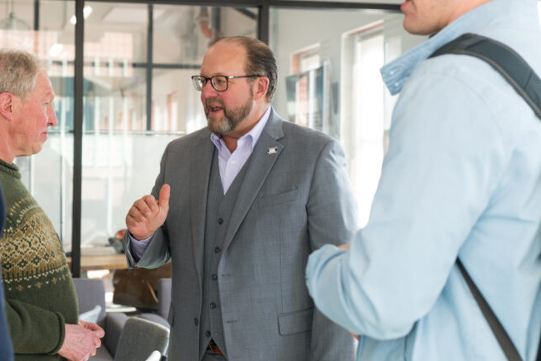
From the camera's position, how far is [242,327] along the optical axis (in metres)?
2.35

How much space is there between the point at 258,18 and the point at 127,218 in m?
3.77

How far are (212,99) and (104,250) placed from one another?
3.30 metres

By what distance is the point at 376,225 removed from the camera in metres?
1.16

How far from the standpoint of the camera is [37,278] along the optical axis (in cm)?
201

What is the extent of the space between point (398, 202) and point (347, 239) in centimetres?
121

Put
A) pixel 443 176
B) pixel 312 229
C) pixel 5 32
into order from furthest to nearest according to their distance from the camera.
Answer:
1. pixel 5 32
2. pixel 312 229
3. pixel 443 176

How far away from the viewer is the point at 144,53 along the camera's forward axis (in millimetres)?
5682

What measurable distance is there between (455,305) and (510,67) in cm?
37

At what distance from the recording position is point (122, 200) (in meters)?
5.69

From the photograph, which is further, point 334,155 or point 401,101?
point 334,155

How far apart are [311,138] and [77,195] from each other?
3421 mm

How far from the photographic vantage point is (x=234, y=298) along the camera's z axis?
93.4 inches

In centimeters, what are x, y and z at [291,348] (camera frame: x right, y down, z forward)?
(6, 50, 238)

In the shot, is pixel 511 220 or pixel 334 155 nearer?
pixel 511 220

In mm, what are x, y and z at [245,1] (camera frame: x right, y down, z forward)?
(-187, -1352, 5877)

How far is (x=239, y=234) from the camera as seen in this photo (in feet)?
7.93

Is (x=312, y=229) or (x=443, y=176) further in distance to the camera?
(x=312, y=229)

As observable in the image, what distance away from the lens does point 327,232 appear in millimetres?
2375

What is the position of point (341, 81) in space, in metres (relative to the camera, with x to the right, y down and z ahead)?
(0.54, -0.76, 6.10)

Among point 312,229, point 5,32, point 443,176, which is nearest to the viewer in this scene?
point 443,176

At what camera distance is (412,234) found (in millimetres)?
1138

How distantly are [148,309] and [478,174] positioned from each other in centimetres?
483
